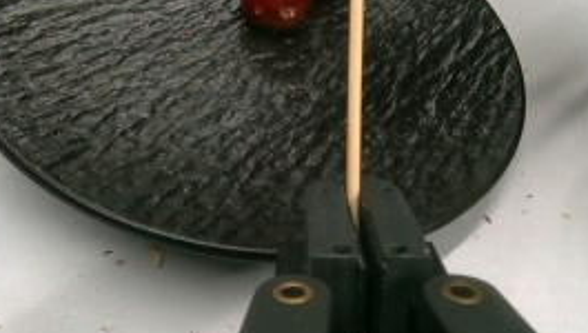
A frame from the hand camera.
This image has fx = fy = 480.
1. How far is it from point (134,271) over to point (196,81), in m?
0.072
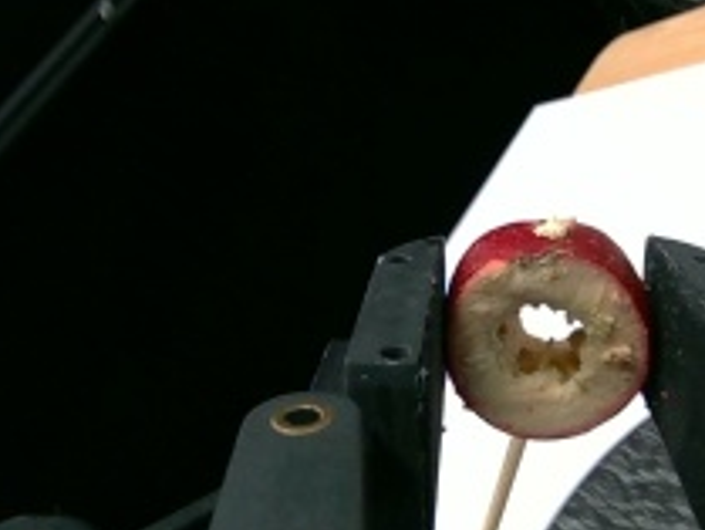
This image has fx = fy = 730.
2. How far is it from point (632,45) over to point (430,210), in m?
0.951
